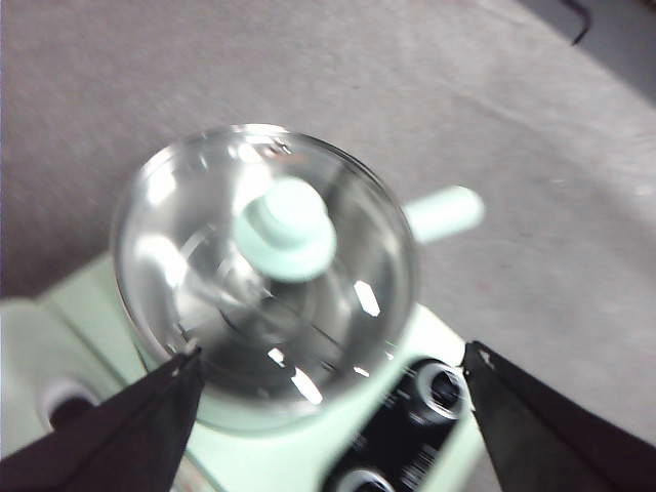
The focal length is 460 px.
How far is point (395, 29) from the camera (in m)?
0.603
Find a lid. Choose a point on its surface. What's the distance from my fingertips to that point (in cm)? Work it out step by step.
Where the fingertips would meet: pixel (339, 358), depth: about 12.3 cm
Lid: pixel (262, 248), depth: about 21.5 cm
Ahead = object depth - fingertip depth = 21.5 - 12.3 = 9.2 cm
Right of the fingertips: about -3.5 cm
Down from the fingertips: about -2.9 cm
Total distance = sqrt(ahead^2 + right^2 + down^2) = sqrt(9.2^2 + (-3.5)^2 + (-2.9)^2) = 10.3 cm
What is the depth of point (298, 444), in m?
0.283
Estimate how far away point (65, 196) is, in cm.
37.6
